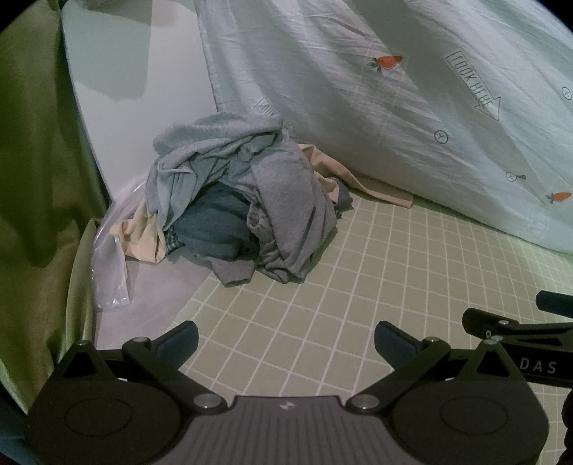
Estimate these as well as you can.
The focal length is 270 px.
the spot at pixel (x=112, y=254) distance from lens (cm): 40.2
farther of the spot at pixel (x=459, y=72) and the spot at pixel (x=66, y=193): spot at pixel (x=66, y=193)
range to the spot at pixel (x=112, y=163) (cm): 44.7
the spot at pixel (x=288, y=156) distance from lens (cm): 41.8
